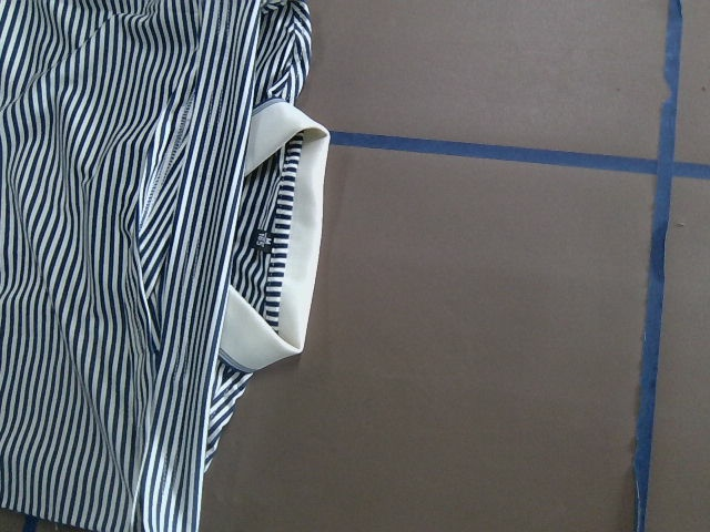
Prompt: What's the z-distance of the point at 59,358 from the camera? Answer in cm. Round it. Format: JSON
Response: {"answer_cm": 36}

Prompt: What's the z-distance of the point at 668,115 from the camera? Answer in cm. Round it. Format: JSON
Response: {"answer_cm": 34}

Prompt: What's the z-distance of the point at 587,164 from the camera? Answer in cm. Round it. Format: JSON
Response: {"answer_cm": 34}

Prompt: What's the z-distance of the collar at 294,245 from the camera? Answer in cm. Round it. Format: JSON
Response: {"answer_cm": 35}

Prompt: What's the z-distance of the point at 26,19 from the camera? Answer in cm. Round it. Format: JSON
Response: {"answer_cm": 40}

